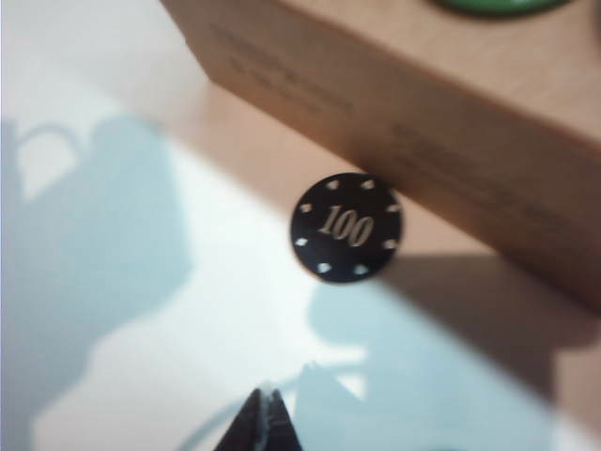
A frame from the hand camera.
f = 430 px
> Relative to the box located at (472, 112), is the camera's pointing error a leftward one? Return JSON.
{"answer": "yes"}
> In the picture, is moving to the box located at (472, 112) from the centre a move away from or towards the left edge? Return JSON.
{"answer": "away from"}
